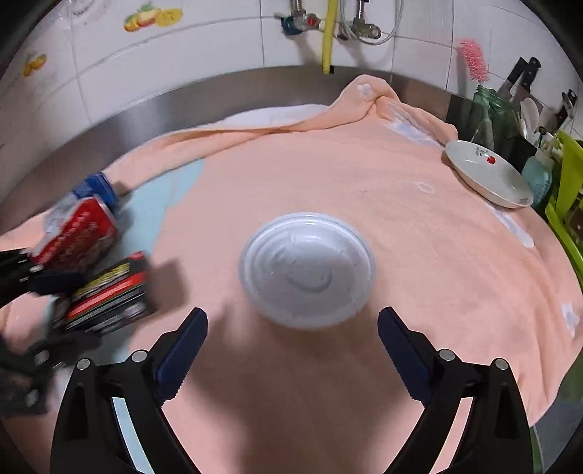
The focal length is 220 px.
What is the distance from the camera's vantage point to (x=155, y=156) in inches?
11.21

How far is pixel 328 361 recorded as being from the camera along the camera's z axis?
0.413 ft

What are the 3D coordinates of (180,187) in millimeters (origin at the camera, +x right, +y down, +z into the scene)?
(-142, -77, 256)

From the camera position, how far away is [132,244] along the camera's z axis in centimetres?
19.7

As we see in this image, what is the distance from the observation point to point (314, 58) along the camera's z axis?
0.320 metres

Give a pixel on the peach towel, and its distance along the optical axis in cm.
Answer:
(328, 174), 25.4 cm

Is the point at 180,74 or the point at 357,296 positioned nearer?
the point at 357,296

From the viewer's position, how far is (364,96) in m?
0.365

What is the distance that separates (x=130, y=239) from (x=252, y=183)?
0.154 m

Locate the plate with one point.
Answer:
[488,174]

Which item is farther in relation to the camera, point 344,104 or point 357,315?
point 344,104

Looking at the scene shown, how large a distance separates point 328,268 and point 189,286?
0.110m

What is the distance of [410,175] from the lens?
253mm

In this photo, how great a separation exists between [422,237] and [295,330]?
5.65 inches

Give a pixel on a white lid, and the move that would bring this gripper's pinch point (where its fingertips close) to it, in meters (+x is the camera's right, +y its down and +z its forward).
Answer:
(308, 269), offset (0.012, -0.021, 0.034)

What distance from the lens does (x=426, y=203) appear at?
0.715ft

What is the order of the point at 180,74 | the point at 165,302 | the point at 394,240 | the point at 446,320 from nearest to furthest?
the point at 446,320, the point at 165,302, the point at 394,240, the point at 180,74

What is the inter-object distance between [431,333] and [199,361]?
0.534 feet

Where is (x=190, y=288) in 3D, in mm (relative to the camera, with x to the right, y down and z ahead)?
(-80, 32, 163)

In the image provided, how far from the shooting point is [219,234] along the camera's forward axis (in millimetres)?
199
